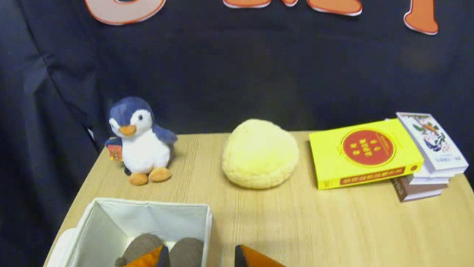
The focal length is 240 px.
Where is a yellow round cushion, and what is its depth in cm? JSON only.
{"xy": [259, 153], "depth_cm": 46.1}
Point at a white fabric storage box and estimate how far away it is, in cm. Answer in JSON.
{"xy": [107, 229], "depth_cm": 36.0}
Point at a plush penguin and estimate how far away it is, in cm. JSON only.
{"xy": [140, 140], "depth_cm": 52.4}
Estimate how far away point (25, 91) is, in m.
0.660
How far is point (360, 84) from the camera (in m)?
0.562
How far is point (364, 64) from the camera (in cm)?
51.6
